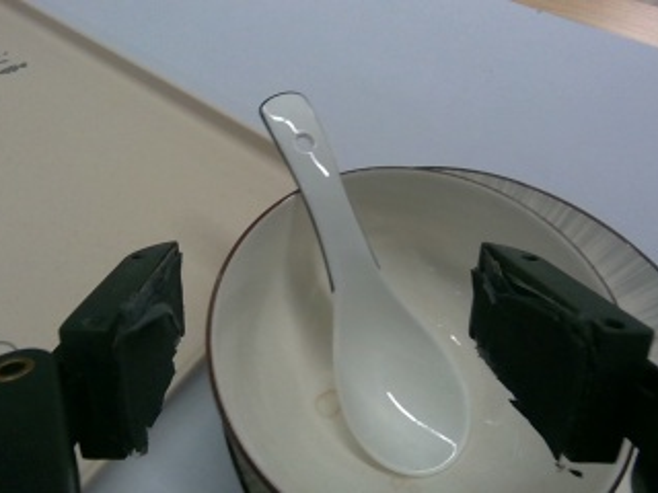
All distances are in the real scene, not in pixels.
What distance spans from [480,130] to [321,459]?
0.690ft

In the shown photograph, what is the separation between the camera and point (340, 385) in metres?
0.153

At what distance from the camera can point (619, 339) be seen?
0.070 metres

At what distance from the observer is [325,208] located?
0.149 m

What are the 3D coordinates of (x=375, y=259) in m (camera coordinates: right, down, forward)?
(0.015, 0.005, 0.156)

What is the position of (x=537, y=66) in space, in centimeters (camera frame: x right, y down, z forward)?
(13.8, -12.0, 31.0)

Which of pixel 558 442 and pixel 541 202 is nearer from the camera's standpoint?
pixel 558 442

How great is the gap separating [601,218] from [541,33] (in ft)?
0.529

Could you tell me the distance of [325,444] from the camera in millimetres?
158

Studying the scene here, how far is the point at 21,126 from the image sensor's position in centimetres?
25.8

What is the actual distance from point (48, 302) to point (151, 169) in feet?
0.294

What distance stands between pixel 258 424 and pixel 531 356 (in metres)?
0.088

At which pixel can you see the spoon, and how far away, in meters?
[369, 350], 0.158 meters

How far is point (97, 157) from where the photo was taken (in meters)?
0.248

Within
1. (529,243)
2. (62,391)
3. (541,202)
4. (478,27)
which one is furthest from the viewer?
(478,27)

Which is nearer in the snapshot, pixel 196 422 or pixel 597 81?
pixel 196 422

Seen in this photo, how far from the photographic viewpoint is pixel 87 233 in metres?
0.220

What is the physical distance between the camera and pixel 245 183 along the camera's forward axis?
0.792 ft
